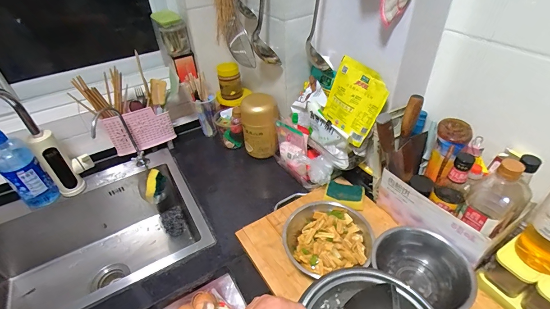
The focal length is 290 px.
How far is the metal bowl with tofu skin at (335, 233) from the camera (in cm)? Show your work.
Edges: (282, 239), (374, 239)
Actual span ≈ 20.4 cm
Span in the image = 374 − 282 = 92 px
Depth = focal length × actual span ÷ span in the image = 290 × 20.4 ÷ 92 = 64.3 cm
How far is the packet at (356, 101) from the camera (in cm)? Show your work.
Edges: (370, 68), (337, 128)
Actual span ≈ 16.6 cm
Span in the image = √((370 − 337)² + (128 − 68)²) = 68 px
Depth = focal length × actual span ÷ span in the image = 290 × 16.6 ÷ 68 = 70.8 cm
